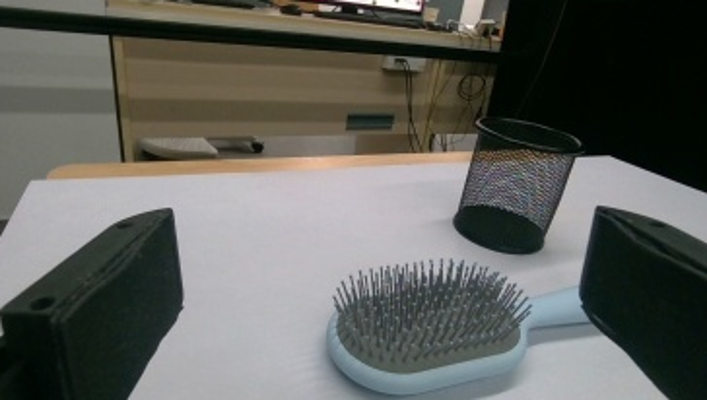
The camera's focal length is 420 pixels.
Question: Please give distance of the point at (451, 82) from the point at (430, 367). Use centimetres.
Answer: 169

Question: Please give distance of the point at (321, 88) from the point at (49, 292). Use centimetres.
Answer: 154

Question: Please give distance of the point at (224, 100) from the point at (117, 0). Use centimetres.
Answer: 41

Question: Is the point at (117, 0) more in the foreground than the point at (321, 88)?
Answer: Yes

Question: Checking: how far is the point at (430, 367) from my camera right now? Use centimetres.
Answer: 21

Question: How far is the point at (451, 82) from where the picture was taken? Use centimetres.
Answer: 176

